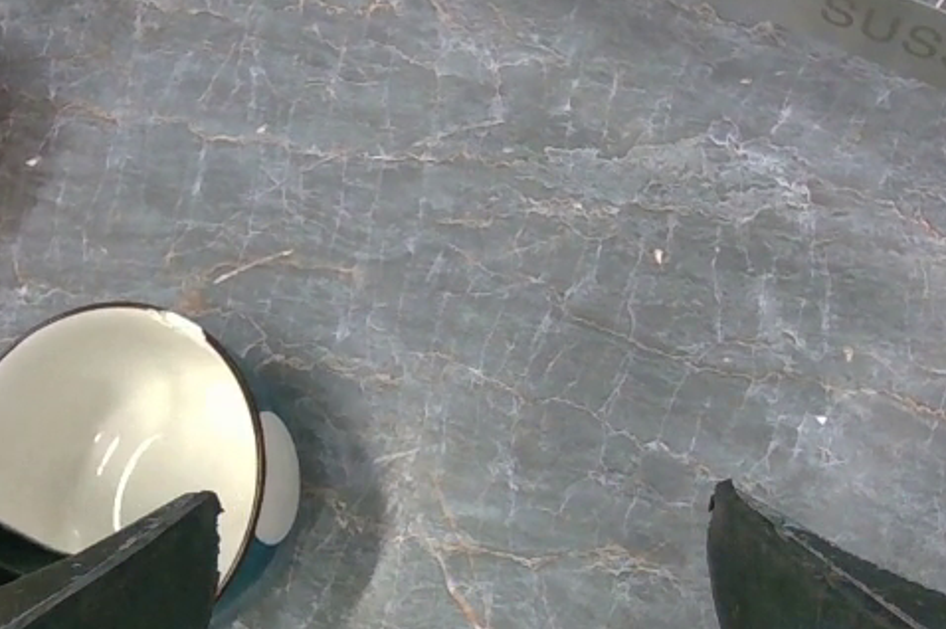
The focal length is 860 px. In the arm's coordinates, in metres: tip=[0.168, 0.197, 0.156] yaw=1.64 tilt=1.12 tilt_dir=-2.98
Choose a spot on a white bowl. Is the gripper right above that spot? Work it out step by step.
White bowl: at (109, 422)
Spot straight below the gripper: (553, 560)
Gap right in the image ≈ -0.153 m
Gap up in the image ≈ 0.049 m
Image right, in the arm's axes = (cos(yaw), sin(yaw)) = (cos(1.64), sin(1.64)) = (-0.069, 0.998)
Image up, in the arm's axes = (-sin(yaw), cos(yaw)) = (-0.998, -0.069)
Move = gap right · image right + gap up · image up = -0.153 · (-0.069, 0.998) + 0.049 · (-0.998, -0.069) = (-0.038, -0.156) m
Target = tip + move = (0.168, 0.197) + (-0.038, -0.156) = (0.130, 0.041) m
Length of the move = √((-0.038)² + (-0.156)²) = 0.161 m
Lined up (within 0.02 m)? 0.161 ≥ 0.02, so no
